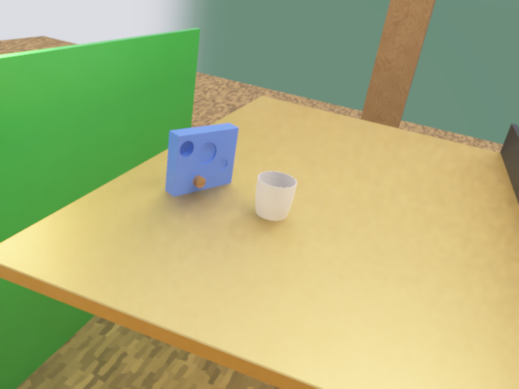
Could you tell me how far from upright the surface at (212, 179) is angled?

approx. 0 degrees

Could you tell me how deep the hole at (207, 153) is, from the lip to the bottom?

approx. 0.6 centimeters

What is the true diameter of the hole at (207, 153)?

approx. 5.4 centimeters

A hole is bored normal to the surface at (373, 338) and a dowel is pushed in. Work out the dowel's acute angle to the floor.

approx. 90 degrees

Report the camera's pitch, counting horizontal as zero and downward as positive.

approx. 26 degrees

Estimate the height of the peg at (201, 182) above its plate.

approx. 1.5 centimeters

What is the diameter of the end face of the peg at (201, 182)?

approx. 2.7 centimeters

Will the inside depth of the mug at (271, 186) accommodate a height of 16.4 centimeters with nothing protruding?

no

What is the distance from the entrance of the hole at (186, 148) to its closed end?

approx. 1.8 centimeters

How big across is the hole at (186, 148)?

approx. 3.8 centimeters

